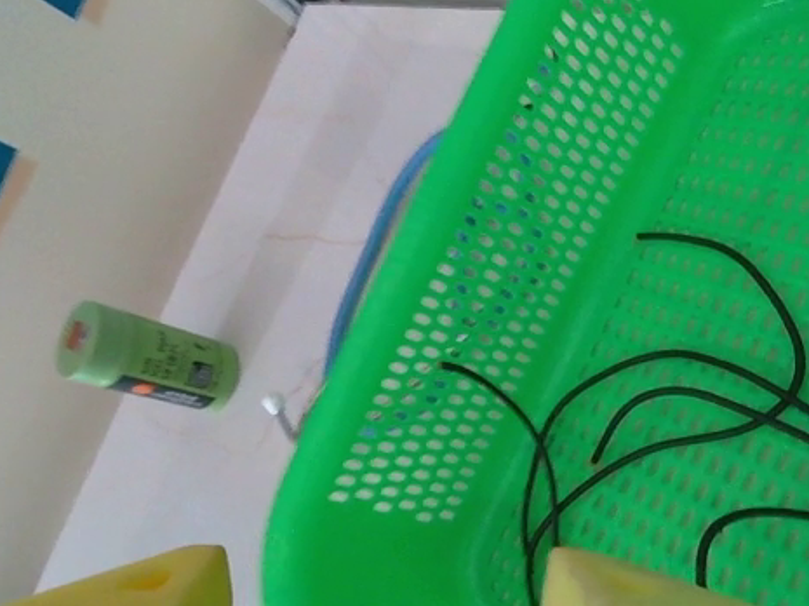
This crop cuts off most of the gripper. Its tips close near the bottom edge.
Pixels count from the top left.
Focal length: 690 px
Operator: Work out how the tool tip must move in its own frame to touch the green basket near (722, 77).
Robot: right: 14.7 cm; up: 3.9 cm; forward: 24.8 cm
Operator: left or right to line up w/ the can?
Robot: left
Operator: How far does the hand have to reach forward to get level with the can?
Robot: about 29.1 cm
